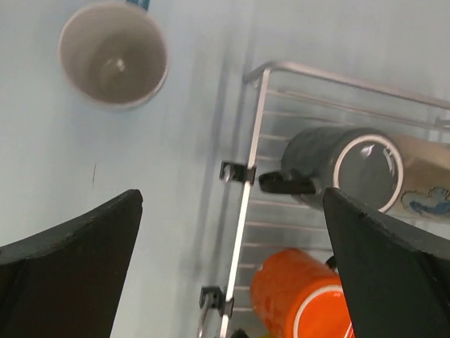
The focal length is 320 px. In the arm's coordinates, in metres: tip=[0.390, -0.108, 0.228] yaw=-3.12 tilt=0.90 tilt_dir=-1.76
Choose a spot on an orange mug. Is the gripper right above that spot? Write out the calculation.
Orange mug: at (298, 298)
Going straight down, the gripper lands at: (184, 173)
Error right in the image ≈ 0.082 m
Error up in the image ≈ -0.102 m
Image right, in the arm's axes = (cos(yaw), sin(yaw)) = (cos(-3.12), sin(-3.12)) = (-1.000, -0.022)
Image up, in the arm's axes = (-sin(yaw), cos(yaw)) = (0.022, -1.000)
Move = error right * image right + error up * image up = 0.082 * (-1.000, -0.022) + (-0.102) * (0.022, -1.000) = (-0.084, 0.100) m
Goal = tip + move = (0.390, -0.108) + (-0.084, 0.100) = (0.306, -0.008) m
Distance to move = sqrt((-0.084)^2 + 0.100^2) = 0.131 m
Lined up (within 0.02 m)? 0.131 >= 0.02, so no
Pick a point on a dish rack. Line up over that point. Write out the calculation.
Dish rack: at (321, 97)
Going straight down, the gripper lands at: (184, 173)
Error right in the image ≈ 0.171 m
Error up in the image ≈ 0.092 m
Image right, in the arm's axes = (cos(yaw), sin(yaw)) = (cos(-3.12), sin(-3.12)) = (-1.000, -0.022)
Image up, in the arm's axes = (-sin(yaw), cos(yaw)) = (0.022, -1.000)
Move = error right * image right + error up * image up = 0.171 * (-1.000, -0.022) + 0.092 * (0.022, -1.000) = (-0.169, -0.096) m
Goal = tip + move = (0.390, -0.108) + (-0.169, -0.096) = (0.221, -0.204) m
Distance to move = sqrt((-0.169)^2 + (-0.096)^2) = 0.194 m
Lined up before the move (within 0.02 m)? 0.194 >= 0.02, so no
